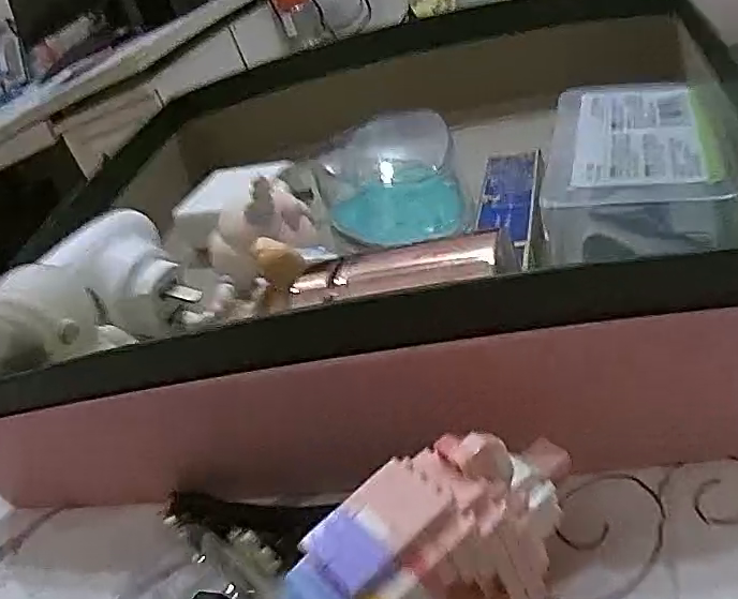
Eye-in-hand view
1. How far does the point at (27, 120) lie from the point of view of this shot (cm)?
About 126.3 cm.
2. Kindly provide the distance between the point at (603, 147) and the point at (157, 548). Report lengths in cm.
About 18.3 cm.
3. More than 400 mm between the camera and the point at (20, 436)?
No.
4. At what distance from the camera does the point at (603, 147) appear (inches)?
About 7.7 in.
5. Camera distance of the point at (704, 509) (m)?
About 0.129 m.
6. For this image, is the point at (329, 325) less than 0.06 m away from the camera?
No.
